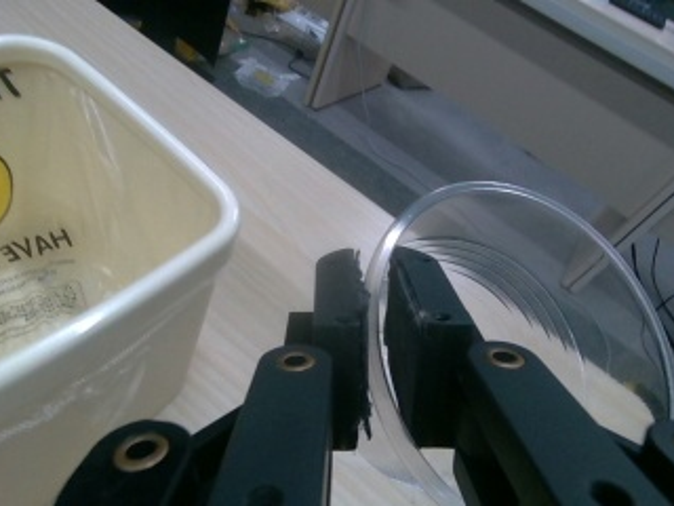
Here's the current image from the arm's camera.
Point [338, 60] from point [504, 357], distance? Use inches. Answer in a sentence. The segment joining point [338, 60] and point [504, 357] has a length of 70.2 inches.
Can you tell how far point [338, 60] is from the camera? Use inches. Answer in a sentence. As far as I can tell, point [338, 60] is 66.8 inches from the camera.
Which has more distance from the camera: point [344, 108] or point [133, 211]? Answer in a sentence. Comparing point [133, 211] with point [344, 108], the object at greater depth is point [344, 108].
Estimate depth: point [236, 114]. Use inches. Answer in a sentence. The estimated depth of point [236, 114] from the camera is 19.7 inches.
Could you estimate how far point [352, 466] is from the camera? Use inches. Answer in a sentence. The range from the camera to point [352, 466] is 11.4 inches.
Which one is closer to the lens, point [116, 169] or point [504, 357], in this image? Answer in a sentence. Of point [116, 169] and point [504, 357], nearest the camera position is point [504, 357].
